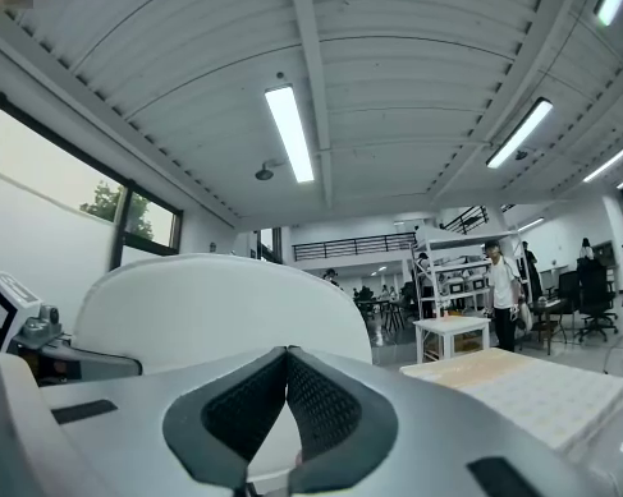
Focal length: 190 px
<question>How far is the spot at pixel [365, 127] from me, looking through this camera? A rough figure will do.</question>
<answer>185 centimeters.</answer>
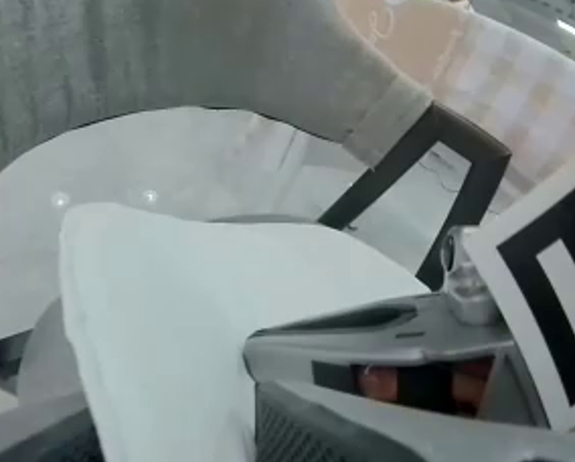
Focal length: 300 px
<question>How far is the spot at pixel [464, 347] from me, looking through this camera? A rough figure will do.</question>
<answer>9 centimeters.</answer>
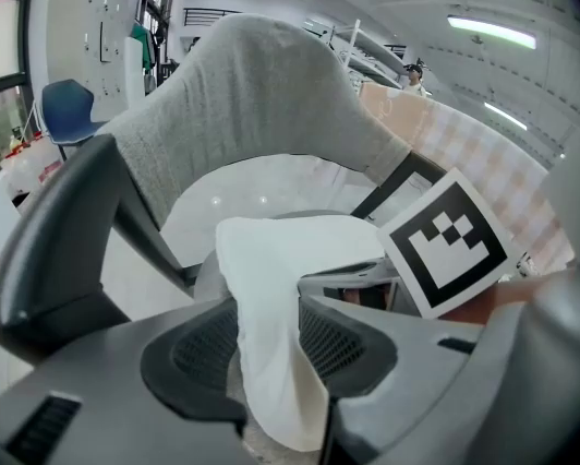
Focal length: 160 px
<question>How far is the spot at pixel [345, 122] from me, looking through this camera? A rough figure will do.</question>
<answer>31 centimeters.</answer>
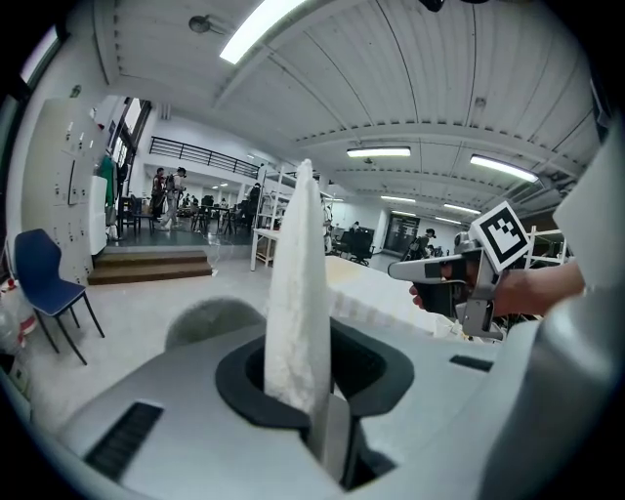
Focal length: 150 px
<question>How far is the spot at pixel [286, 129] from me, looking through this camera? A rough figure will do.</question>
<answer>253 centimeters.</answer>
